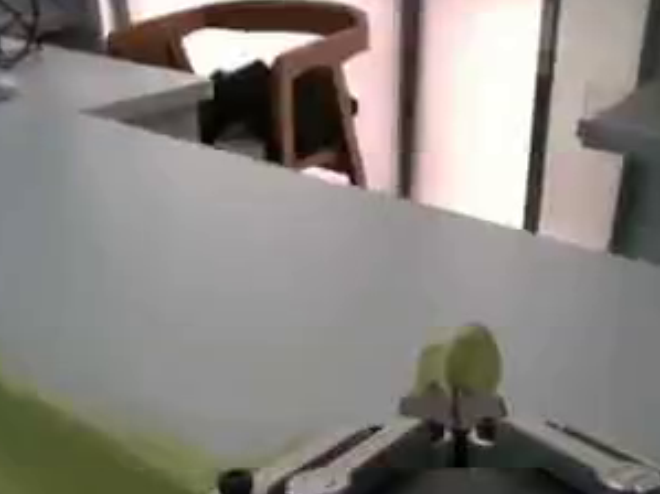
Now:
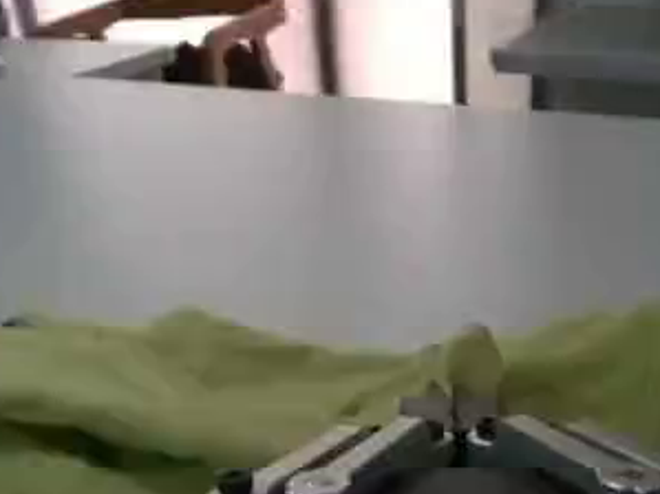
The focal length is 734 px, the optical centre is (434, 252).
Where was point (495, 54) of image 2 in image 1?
[585, 125]
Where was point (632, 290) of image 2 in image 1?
out of view
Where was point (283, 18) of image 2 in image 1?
[366, 47]
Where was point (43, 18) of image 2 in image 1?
[133, 19]
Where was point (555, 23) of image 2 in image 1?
out of view
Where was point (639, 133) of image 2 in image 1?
out of view
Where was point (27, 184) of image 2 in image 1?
out of view
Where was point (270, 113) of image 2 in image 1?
[268, 209]
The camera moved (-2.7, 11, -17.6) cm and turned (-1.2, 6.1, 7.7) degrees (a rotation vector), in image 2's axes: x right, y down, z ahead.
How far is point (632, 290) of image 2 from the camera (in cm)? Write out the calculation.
In image 1: out of view, so can't triangulate
Depth by eye: about 37.5 cm
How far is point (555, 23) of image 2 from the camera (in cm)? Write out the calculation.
In image 1: out of view, so can't triangulate
Depth by eye: about 137.1 cm
